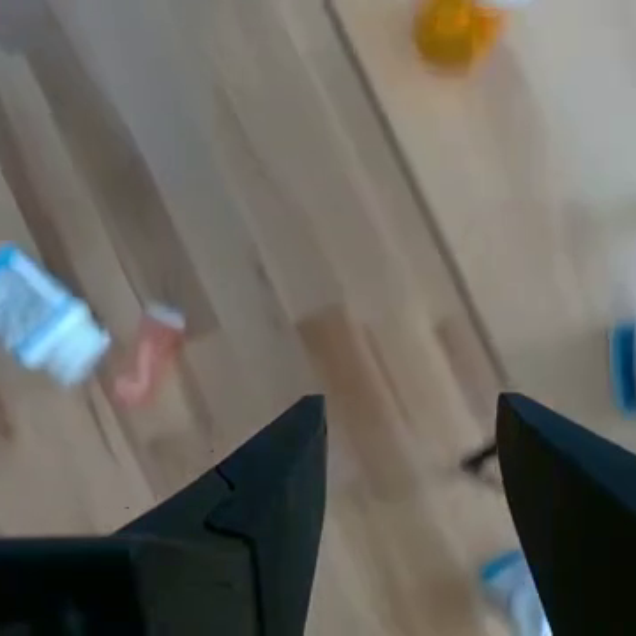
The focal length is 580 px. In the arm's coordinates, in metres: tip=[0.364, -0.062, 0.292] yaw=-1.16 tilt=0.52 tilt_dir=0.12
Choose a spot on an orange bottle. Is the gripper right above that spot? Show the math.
Orange bottle: pixel (458, 25)
Where the gripper would land: (312, 405)
Gap right in the picture ≈ 0.054 m
Gap up in the picture ≈ 0.178 m
Picture right, in the arm's axes = (cos(yaw), sin(yaw)) = (cos(-1.16), sin(-1.16)) = (0.399, -0.917)
Picture up, in the arm's axes = (-sin(yaw), cos(yaw)) = (0.917, 0.399)
Move = gap right * picture right + gap up * picture up = 0.054 * (0.399, -0.917) + 0.178 * (0.917, 0.399) = (0.185, 0.022) m
New position = tip + move = (0.364, -0.062) + (0.185, 0.022) = (0.549, -0.040) m
Length of the move = sqrt(0.185^2 + 0.022^2) = 0.186 m
Lined up (within 0.02 m)? 0.186 >= 0.02, so no
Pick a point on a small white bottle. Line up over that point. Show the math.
Small white bottle: pixel (11, 299)
Where the gripper would land: (312, 405)
Gap right in the picture ≈ -0.183 m
Gap up in the picture ≈ 0.062 m
Picture right, in the arm's axes = (cos(yaw), sin(yaw)) = (cos(-1.16), sin(-1.16)) = (0.399, -0.917)
Picture up, in the arm's axes = (-sin(yaw), cos(yaw)) = (0.917, 0.399)
Move = gap right * picture right + gap up * picture up = -0.183 * (0.399, -0.917) + 0.062 * (0.917, 0.399) = (-0.016, 0.193) m
New position = tip + move = (0.364, -0.062) + (-0.016, 0.193) = (0.348, 0.131) m
Length of the move = sqrt((-0.016)^2 + 0.193^2) = 0.194 m
Lined up already (within 0.02 m)? 0.194 >= 0.02, so no
